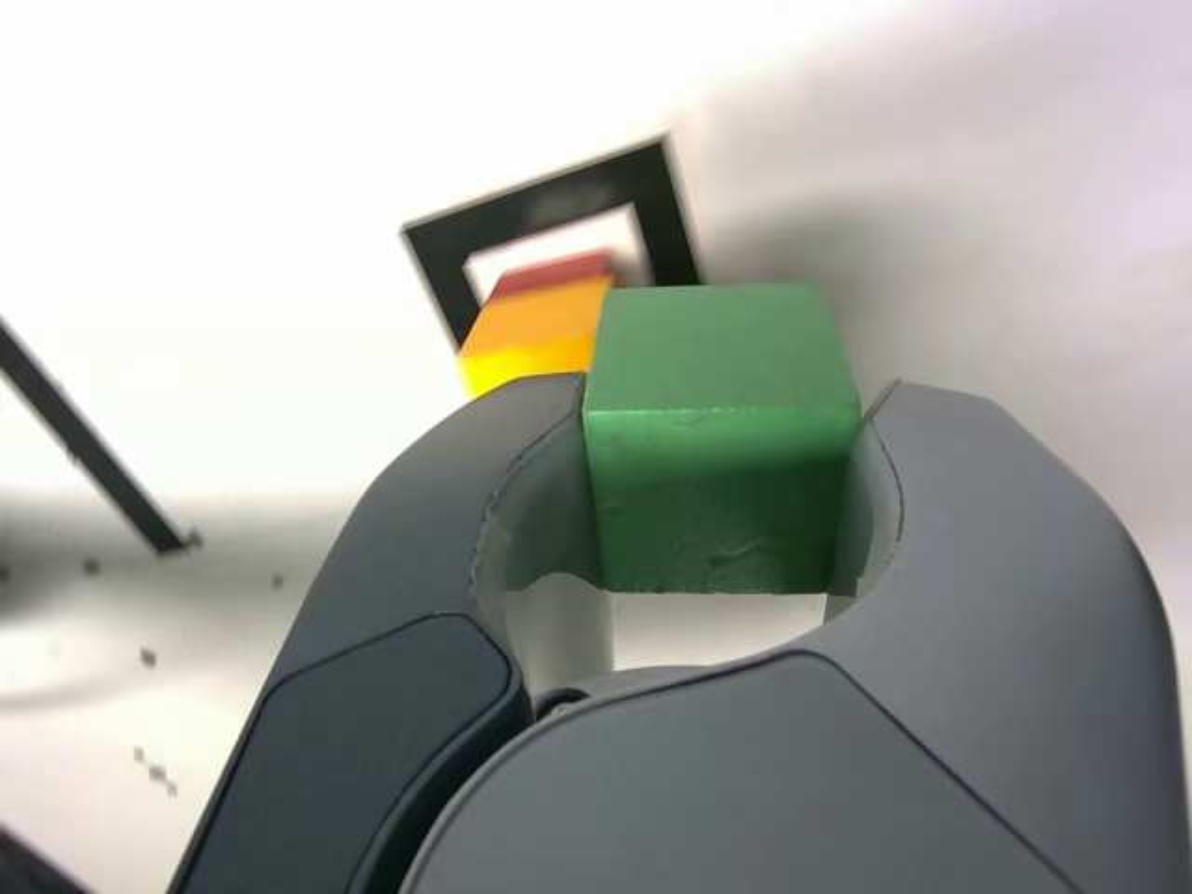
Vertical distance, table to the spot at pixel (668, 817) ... 22.2 centimetres
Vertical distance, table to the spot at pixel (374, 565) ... 19.1 centimetres
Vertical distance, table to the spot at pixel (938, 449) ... 17.7 centimetres
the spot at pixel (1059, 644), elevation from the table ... 20.7 centimetres
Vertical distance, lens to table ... 25.1 centimetres
